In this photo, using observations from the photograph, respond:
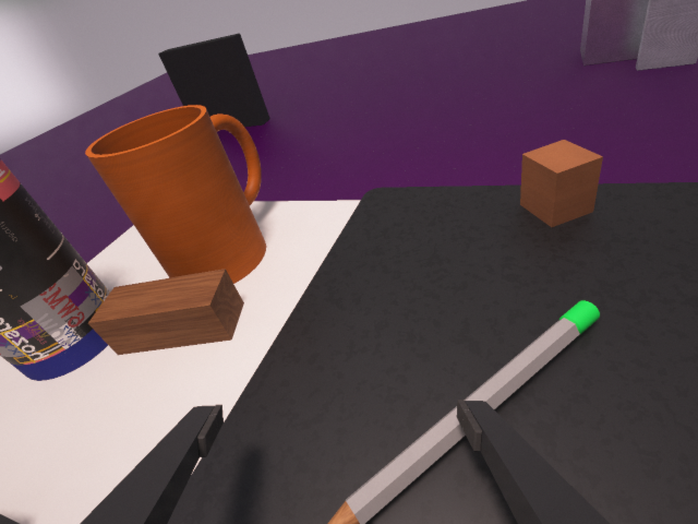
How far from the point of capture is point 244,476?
0.156 metres

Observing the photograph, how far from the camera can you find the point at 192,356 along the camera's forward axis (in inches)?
8.43

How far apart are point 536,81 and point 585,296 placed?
226.2 cm

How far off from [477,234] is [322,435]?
0.476ft

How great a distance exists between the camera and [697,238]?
196mm

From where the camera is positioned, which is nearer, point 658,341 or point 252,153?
point 658,341

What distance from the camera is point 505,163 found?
1.489 metres

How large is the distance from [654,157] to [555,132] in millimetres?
377

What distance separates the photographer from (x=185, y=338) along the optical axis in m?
0.217

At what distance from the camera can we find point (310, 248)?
0.268 meters

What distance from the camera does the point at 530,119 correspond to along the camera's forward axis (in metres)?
1.725

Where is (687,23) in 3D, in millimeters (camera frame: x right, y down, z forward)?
(1445, -1017, 1697)

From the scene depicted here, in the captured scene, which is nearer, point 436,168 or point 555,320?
point 555,320

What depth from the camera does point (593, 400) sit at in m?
0.148

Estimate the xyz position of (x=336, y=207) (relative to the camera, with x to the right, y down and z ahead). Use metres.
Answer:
(-0.009, -0.041, 0.301)

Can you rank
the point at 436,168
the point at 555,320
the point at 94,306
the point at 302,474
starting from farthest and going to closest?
the point at 436,168 → the point at 94,306 → the point at 555,320 → the point at 302,474

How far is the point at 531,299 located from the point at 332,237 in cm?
13.3
